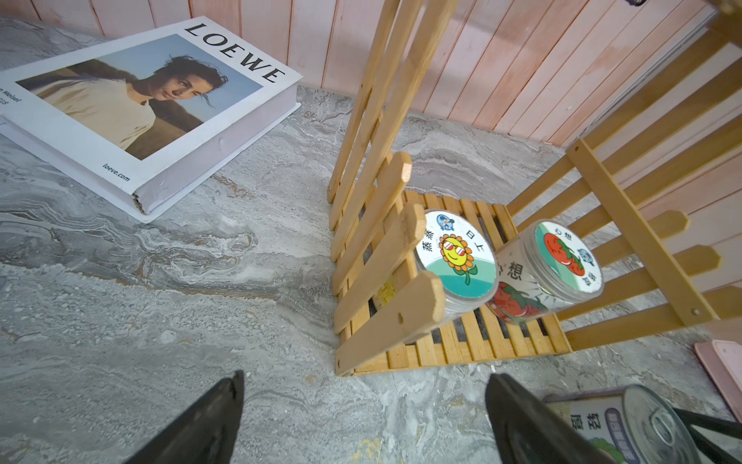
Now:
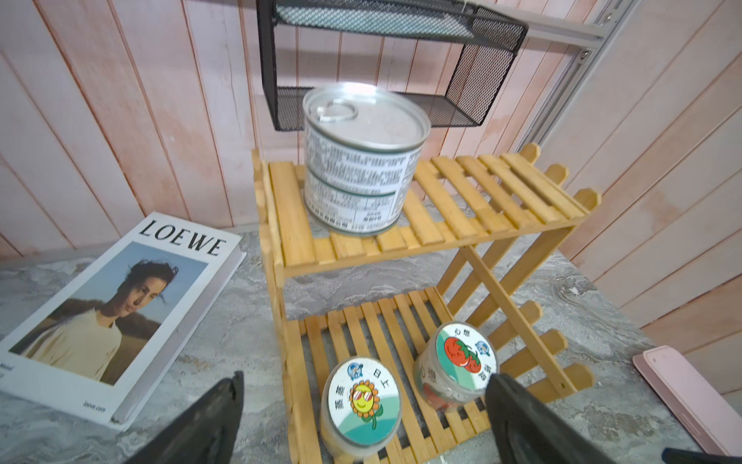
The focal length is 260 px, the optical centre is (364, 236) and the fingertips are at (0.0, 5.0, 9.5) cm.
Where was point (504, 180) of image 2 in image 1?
out of view
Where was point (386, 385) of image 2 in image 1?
[480, 249]
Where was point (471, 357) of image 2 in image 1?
[573, 259]
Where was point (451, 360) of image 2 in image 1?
[552, 255]
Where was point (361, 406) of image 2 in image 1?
[453, 258]
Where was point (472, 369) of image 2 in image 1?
[575, 271]
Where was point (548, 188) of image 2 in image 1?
out of view
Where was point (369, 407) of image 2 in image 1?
[462, 262]
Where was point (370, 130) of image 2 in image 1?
out of view
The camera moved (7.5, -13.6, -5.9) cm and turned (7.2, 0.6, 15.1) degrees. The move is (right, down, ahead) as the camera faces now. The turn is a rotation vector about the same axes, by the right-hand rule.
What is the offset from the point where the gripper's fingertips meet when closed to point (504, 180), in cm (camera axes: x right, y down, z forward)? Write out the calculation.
Same point in image 1: out of view, so can't triangulate
Depth ≈ 25.6 cm
Right of the camera ≈ 13.8 cm
Down from the camera ≈ -5.2 cm
Offset = (right, down, depth) − fingertips = (13.8, -5.2, 25.6) − (0.0, 5.0, 9.5) = (13.8, -10.2, 16.1) cm
Between the fingers? no
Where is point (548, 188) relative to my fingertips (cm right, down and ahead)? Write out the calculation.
Same point in image 1: out of view, so can't triangulate
Depth ≈ 25.9 cm
Right of the camera ≈ 18.4 cm
Down from the camera ≈ -4.5 cm
Offset = (right, down, depth) − fingertips = (18.4, -4.5, 25.9) − (0.0, 5.0, 9.5) = (18.4, -9.5, 16.4) cm
Between the fingers? no
